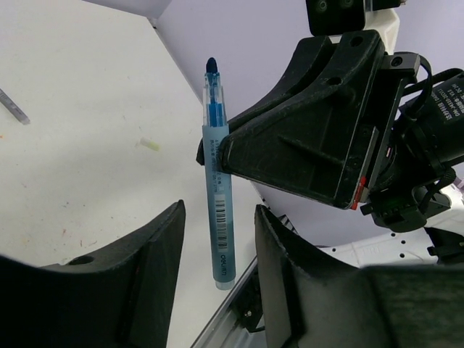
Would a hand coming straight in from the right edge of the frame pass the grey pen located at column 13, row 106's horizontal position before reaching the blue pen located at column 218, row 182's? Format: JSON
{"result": "no"}
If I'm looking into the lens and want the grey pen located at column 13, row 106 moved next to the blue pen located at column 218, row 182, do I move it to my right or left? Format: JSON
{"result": "left"}
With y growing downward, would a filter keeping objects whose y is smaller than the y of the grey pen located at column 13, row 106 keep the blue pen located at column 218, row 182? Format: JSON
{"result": "no"}
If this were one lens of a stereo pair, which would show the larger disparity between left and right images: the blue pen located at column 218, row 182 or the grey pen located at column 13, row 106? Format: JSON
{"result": "the blue pen"}
